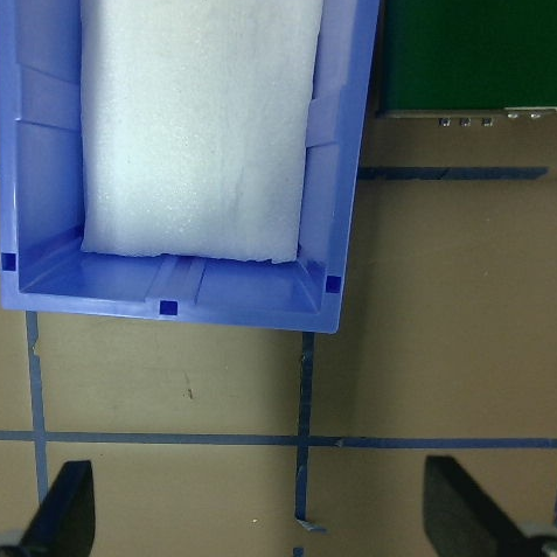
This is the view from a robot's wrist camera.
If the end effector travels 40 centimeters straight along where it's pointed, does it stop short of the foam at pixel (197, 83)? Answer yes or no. No
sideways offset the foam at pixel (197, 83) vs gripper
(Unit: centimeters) 2.4 centimeters left
